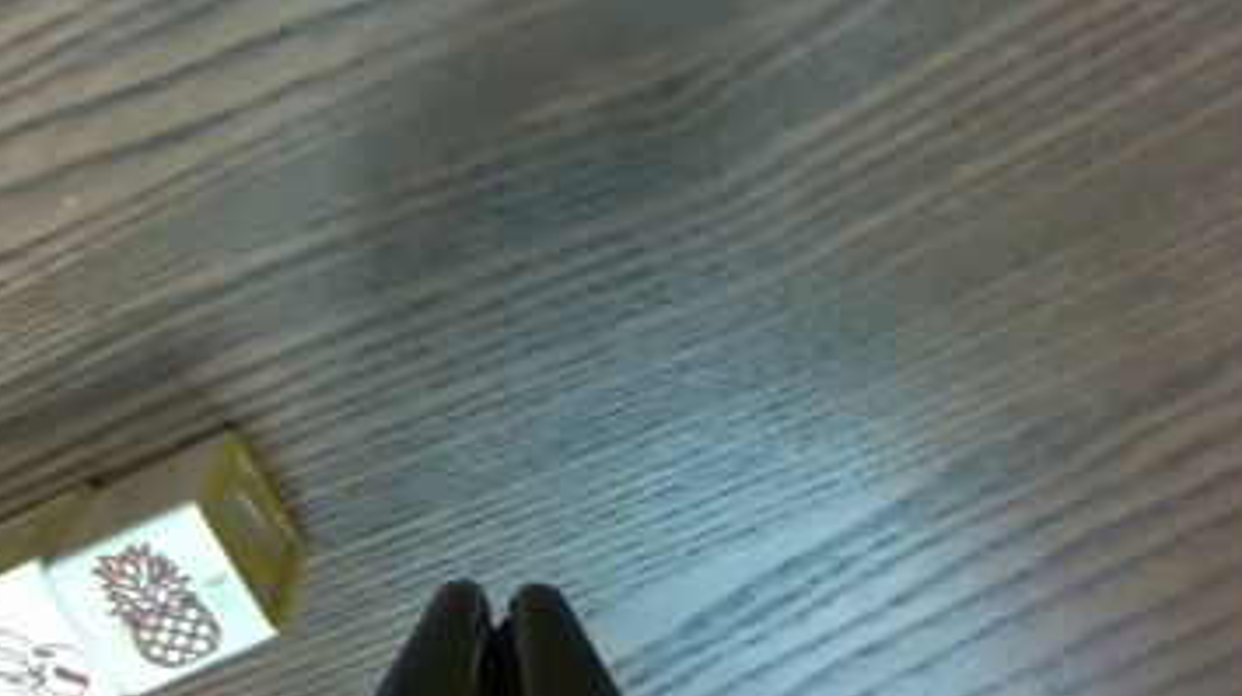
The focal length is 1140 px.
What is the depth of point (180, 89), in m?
0.199
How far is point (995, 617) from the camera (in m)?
0.224
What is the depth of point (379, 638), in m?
0.227
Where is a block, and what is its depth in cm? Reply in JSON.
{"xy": [173, 571], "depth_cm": 19.0}
